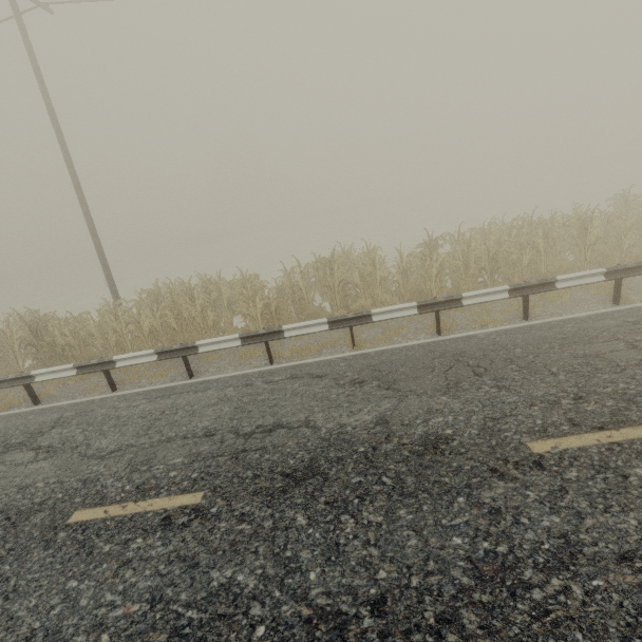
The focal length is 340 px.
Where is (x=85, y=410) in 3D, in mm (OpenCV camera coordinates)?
(-5145, 1944, 7388)

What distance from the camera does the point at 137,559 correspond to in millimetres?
3665

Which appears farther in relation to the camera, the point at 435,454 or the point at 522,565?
the point at 435,454

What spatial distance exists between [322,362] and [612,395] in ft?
16.0

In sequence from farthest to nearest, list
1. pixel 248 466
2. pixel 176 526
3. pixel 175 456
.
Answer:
1. pixel 175 456
2. pixel 248 466
3. pixel 176 526

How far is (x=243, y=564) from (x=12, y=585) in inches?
102

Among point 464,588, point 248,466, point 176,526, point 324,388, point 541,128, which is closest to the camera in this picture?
point 464,588

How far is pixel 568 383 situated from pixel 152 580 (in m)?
5.88

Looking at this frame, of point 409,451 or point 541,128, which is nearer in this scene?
point 409,451

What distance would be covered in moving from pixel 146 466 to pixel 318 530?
9.90 feet

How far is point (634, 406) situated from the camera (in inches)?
172

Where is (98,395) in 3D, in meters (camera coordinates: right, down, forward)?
(-5.46, 1.83, 8.32)

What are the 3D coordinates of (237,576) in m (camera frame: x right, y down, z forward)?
(-0.82, 2.48, 3.29)

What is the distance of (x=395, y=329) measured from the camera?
863 centimetres

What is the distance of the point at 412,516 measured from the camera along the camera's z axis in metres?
3.51

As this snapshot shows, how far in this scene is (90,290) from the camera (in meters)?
33.3

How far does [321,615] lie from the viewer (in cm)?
285

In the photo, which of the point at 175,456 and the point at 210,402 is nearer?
the point at 175,456
